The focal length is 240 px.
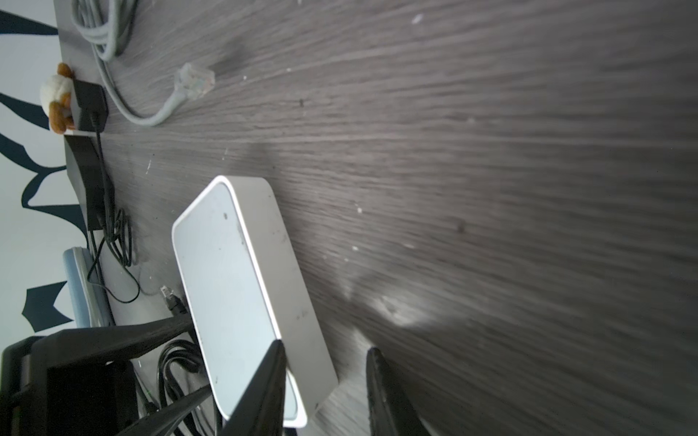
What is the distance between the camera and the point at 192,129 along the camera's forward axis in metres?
0.166

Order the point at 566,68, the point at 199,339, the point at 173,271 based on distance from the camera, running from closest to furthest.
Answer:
the point at 566,68, the point at 199,339, the point at 173,271

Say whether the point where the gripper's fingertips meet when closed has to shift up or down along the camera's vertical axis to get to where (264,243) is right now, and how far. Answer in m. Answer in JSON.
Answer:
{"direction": "up", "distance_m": 0.041}

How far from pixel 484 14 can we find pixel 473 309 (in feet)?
0.245

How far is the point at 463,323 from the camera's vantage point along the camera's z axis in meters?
0.074

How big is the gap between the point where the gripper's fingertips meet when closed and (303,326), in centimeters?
1.8

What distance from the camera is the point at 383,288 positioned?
0.090 m

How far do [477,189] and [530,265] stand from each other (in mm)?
22

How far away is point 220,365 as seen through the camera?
4.88 inches

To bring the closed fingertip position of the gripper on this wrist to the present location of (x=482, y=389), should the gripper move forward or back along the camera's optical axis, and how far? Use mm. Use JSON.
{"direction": "back", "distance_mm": 21}

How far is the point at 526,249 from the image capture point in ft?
0.205

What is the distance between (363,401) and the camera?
102 mm

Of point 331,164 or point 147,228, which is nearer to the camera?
point 331,164

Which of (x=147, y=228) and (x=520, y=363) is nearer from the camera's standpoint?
(x=520, y=363)

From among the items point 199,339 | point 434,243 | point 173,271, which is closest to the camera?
point 434,243

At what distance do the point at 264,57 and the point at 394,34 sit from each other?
0.217 feet

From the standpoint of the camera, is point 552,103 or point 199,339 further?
point 199,339

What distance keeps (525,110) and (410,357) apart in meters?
0.078

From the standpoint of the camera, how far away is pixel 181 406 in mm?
156

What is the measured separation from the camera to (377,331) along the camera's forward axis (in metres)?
0.094

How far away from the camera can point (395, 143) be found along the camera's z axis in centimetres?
8.1

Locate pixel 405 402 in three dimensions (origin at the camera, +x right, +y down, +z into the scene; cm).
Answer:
(1.9, 4.6, 6.6)

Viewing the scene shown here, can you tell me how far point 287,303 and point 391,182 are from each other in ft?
0.207

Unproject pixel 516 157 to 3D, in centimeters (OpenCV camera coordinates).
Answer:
(4.6, -1.5, 6.2)

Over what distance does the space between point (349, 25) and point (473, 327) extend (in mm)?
102

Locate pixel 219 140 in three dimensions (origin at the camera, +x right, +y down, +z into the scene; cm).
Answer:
(-6.9, -4.5, 14.7)

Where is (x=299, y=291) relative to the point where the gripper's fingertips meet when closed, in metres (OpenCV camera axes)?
(-0.015, -0.020, 0.016)
